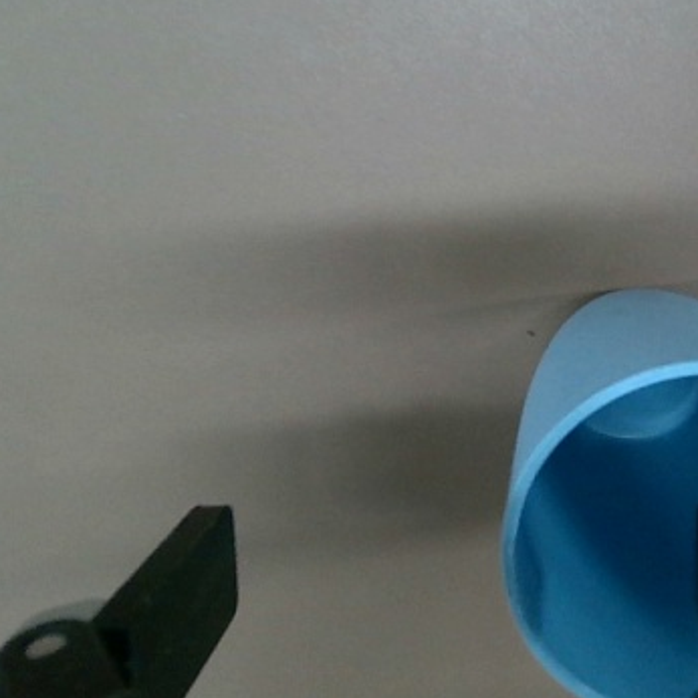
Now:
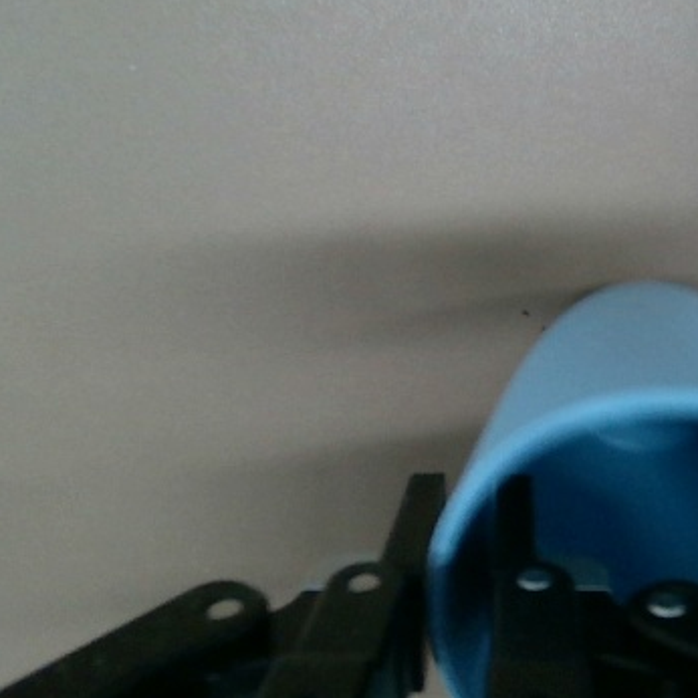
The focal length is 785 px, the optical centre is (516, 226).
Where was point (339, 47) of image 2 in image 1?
[373, 99]
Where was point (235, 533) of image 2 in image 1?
[278, 522]
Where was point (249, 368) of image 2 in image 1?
[292, 377]
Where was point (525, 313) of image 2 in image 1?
[534, 330]
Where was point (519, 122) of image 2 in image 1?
[530, 164]
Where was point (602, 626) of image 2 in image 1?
on the gripper
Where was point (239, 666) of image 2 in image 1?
on the gripper
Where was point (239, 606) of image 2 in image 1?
on the gripper
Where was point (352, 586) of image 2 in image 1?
on the gripper
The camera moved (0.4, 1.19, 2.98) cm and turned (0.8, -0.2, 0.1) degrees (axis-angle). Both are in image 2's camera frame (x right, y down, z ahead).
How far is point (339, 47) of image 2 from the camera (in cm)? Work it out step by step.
Same point in image 1: (373, 99)
Lens distortion: small
Corrected for the turn = (373, 99) rotated by (-0.8, 0.2, -0.1) degrees = (376, 111)
Parallax in y = 111 − 47 = 64 px
Pixels from centre = 111 − 226 = -115 px
Depth = (focal length × move down − pixels from centre × move ahead) ÷ parallax = (785 × 1.19 − (-115) × 2.98) ÷ 64 = (934.15 − (-342.7)) ÷ 64 = 1276.85 ÷ 64 = 20.0 cm
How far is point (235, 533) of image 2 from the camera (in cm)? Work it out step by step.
Same point in image 1: (278, 522)
Lens distortion: small
Corrected for the turn = (278, 522) rotated by (-0.8, 0.2, -0.1) degrees = (280, 535)
Parallax in x = 280 − 235 = 45 px
Pixels from centre = 280 − 516 = -236 px
Depth = (focal length × move right − pixels from centre × move ahead) ÷ parallax = (785 × 0.4 − (-236) × 2.98) ÷ 45 = (314 − (-703.28)) ÷ 45 = 1017.28 ÷ 45 = 22.6 cm
